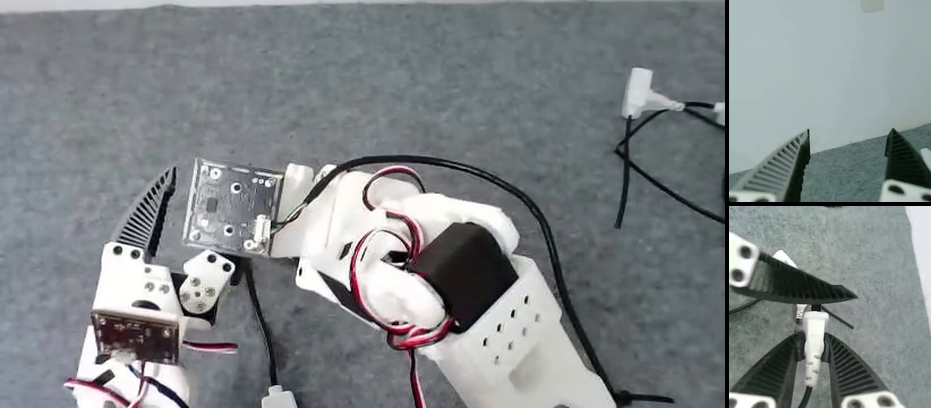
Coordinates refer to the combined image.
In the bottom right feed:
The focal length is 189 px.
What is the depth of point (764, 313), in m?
0.295
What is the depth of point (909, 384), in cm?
42.1
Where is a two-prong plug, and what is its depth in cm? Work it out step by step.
Position in the image: (814, 332)
Edge pixels: (807, 386), (816, 311)
Size in the image = √((816 - 807)² + (386 - 311)²) = 76 px
Physical size ≈ 4.8 cm
Distance = focal length · physical size / size in the image = 189 · 4.8 / 76 = 11.9 cm
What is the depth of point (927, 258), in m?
0.459
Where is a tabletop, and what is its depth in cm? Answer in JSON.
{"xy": [878, 269], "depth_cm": 41.7}
